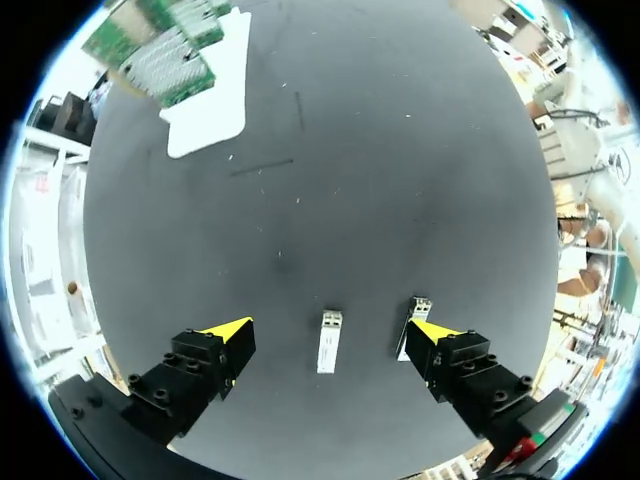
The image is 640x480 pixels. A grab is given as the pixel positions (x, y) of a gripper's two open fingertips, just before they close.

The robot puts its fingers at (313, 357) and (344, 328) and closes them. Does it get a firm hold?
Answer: No

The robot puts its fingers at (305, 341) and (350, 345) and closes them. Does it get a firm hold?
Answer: Yes

